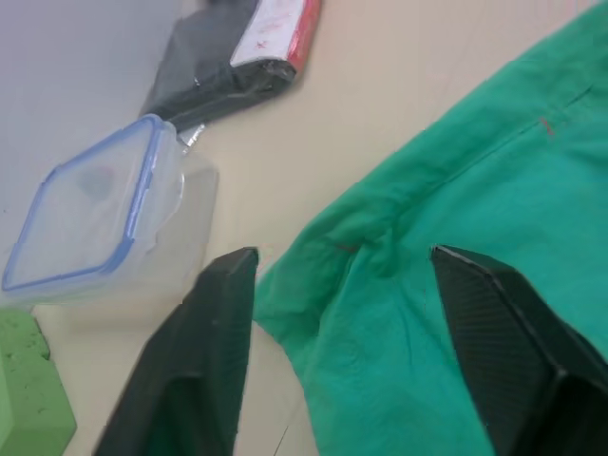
Which one's further back, the spot at 141,238 or the spot at 458,161?
(a) the spot at 141,238 (b) the spot at 458,161
Answer: (a)
Give me the depth of the spot at 189,260.
(a) 29.7 cm (b) 53.9 cm
Answer: (a)
camera to the spot at 218,195 distance pls
(a) 23.6 cm (b) 35.6 cm
Answer: (b)
Tell which is farther away: the spot at 183,36 or the spot at 257,117.
(a) the spot at 257,117 (b) the spot at 183,36
Answer: (b)
What is the depth value of the spot at 144,215?
(a) 26.9 cm (b) 58.2 cm
Answer: (a)
Measure the spot at 183,36 to the spot at 458,161, straight line.
(a) 61.8 cm (b) 40.3 cm
Answer: (b)
How much distance lies between the spot at 189,260 and the spot at 141,238, point to point?
(a) 6.6 cm (b) 2.2 cm (c) 4.6 cm (d) 3.2 cm
Answer: (c)
